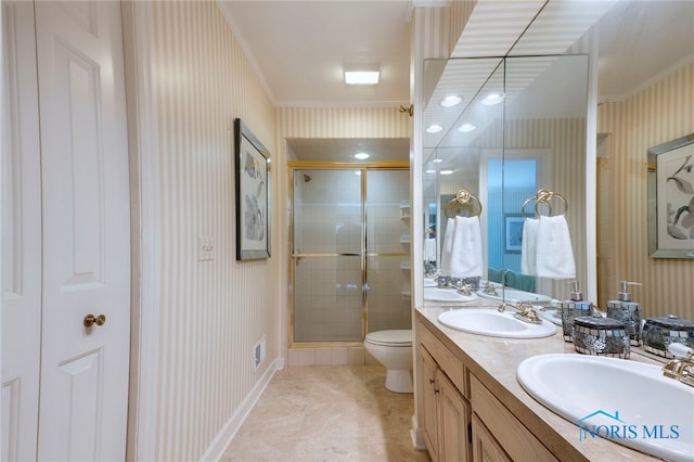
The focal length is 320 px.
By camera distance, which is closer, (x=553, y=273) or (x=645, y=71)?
(x=645, y=71)

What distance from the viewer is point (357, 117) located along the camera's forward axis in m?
3.03

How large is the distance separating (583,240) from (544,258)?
254 millimetres

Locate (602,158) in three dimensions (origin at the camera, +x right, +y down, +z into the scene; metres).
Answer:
(0.88, -0.25, 1.09)

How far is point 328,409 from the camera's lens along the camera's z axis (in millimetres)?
2221

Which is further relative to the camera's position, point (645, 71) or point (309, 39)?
point (309, 39)

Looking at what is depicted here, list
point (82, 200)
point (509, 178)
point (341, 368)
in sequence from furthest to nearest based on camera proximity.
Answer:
point (341, 368) > point (509, 178) > point (82, 200)

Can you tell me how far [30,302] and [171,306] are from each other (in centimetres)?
52

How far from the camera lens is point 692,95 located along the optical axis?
0.81m

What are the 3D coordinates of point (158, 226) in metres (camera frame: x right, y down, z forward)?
(-0.72, -0.02, 1.20)

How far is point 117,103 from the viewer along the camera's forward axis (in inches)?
41.9

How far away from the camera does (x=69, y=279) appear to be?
885mm

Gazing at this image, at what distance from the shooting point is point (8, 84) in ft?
2.47

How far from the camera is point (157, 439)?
1183 millimetres

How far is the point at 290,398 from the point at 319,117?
2.44 m

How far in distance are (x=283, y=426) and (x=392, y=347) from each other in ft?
3.03

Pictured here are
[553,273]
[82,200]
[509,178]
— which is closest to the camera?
[82,200]

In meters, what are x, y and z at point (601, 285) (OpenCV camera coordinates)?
(0.91, 0.20, 1.13)

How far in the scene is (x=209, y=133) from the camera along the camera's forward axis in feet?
5.36

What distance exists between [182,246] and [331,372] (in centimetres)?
207

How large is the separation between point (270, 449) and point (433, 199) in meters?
1.74

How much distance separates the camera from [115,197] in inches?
41.1

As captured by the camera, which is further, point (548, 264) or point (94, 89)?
point (548, 264)
